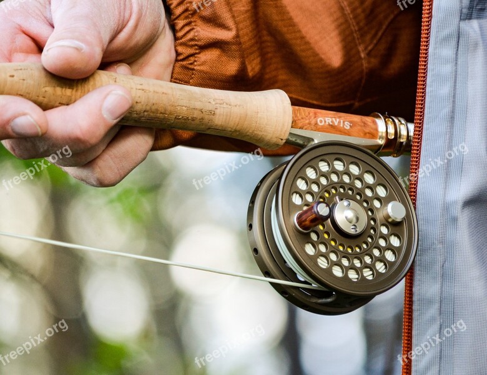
Looking at this photo, would you say pixel [355, 229] is nearer to the camera than pixel [384, 102]?
(A) No (B) Yes
(B)
Measure the fly reel near [332, 227] to pixel [384, 102], straight line.
(A) 82mm (B) 168mm (C) 345mm (D) 709mm
(B)
What is the distance between the camera and the fly reel near [332, 227]?
(A) 676mm (B) 376mm (C) 1216mm
(B)
How far from the camera would you say pixel [316, 96] is?
(A) 58mm (B) 119mm (C) 498mm (D) 243mm
(C)
What depth would a depth sensor at the camera report for pixel [77, 105]?
(A) 34mm (B) 356mm (C) 75mm (D) 163mm
(B)
